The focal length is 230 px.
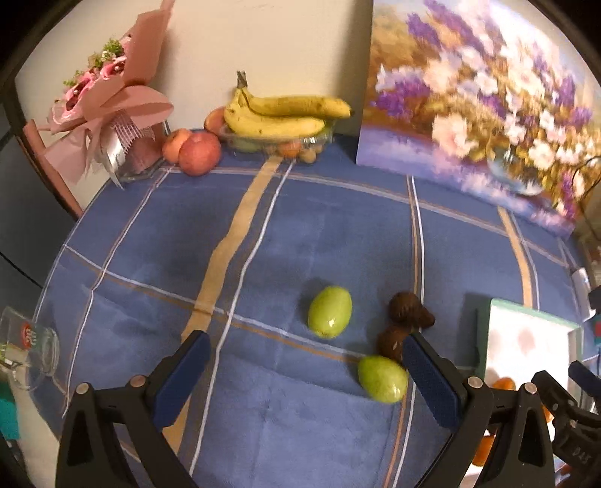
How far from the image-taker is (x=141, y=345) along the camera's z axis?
204 mm

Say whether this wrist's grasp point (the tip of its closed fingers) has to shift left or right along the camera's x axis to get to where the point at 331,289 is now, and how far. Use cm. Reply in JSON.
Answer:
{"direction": "right", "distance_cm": 2.6}

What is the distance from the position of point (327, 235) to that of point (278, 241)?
0.06 meters

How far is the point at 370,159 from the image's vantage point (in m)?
0.34

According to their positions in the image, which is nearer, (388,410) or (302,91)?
(388,410)

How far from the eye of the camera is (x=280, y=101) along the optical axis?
303 millimetres

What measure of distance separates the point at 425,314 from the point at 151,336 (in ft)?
0.97

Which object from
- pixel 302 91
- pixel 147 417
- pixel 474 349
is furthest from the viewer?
pixel 302 91

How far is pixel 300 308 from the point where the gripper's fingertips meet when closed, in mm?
102

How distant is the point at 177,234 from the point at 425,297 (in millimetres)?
324

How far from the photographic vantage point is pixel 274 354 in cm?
20.8

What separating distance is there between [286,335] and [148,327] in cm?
16.3

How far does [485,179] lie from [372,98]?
241mm

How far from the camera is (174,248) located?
0.884 feet

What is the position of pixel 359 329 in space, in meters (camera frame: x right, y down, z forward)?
(0.056, 0.066, 0.220)

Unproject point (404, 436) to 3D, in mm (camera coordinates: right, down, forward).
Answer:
(98, 169, 162)

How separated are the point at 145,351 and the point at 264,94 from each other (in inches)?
17.85

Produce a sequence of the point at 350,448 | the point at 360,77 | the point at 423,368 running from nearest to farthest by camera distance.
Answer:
the point at 423,368
the point at 350,448
the point at 360,77

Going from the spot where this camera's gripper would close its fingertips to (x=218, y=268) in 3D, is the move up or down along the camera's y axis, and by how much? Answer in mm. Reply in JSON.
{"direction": "up", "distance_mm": 30}

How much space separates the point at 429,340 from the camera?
0.21m

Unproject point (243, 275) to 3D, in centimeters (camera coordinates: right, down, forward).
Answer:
(-6.6, 1.3, 24.9)

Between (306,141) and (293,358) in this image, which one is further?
(306,141)

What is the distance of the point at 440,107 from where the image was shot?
23.9 cm

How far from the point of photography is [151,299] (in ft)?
0.77

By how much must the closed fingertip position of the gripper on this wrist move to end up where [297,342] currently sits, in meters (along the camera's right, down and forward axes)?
(-0.006, 0.042, 0.084)

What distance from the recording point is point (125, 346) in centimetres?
20.2

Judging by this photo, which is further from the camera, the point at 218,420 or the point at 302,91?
the point at 302,91
